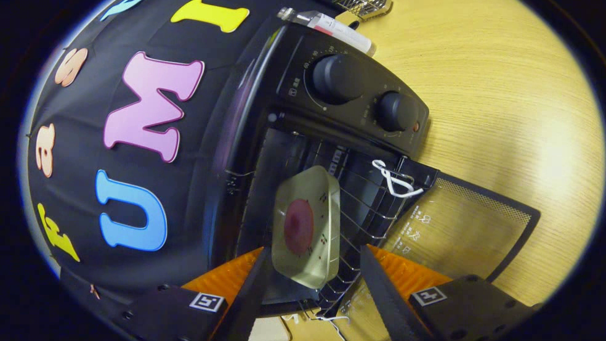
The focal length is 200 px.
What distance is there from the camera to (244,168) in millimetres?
107

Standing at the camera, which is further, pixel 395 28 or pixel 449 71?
pixel 395 28

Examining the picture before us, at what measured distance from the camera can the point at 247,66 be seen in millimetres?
565

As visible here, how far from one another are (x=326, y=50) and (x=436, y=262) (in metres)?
0.236

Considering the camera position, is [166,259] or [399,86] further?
[166,259]

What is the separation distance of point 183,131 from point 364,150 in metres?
0.580

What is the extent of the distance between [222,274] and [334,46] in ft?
0.589

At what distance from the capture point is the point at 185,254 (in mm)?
593

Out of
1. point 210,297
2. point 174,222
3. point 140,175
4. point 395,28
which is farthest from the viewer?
point 174,222

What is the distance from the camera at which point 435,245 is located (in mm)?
160

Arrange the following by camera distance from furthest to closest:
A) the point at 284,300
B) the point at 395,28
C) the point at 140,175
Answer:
the point at 140,175
the point at 395,28
the point at 284,300

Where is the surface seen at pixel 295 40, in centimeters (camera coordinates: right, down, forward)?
(-0.5, -9.0, 9.8)

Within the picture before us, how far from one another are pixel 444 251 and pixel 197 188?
0.650 metres

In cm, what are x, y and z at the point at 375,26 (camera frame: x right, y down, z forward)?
(14.8, -35.1, 29.8)

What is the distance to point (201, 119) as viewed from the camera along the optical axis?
55.2 centimetres

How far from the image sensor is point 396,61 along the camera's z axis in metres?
0.250

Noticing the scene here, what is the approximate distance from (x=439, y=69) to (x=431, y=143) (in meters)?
0.117

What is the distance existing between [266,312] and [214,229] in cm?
17.0

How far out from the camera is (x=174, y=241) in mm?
572

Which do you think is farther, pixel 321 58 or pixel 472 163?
pixel 472 163

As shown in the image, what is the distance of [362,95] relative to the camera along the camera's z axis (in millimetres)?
126

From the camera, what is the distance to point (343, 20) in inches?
16.10

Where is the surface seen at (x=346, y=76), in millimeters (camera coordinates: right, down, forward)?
(25, -63, 105)
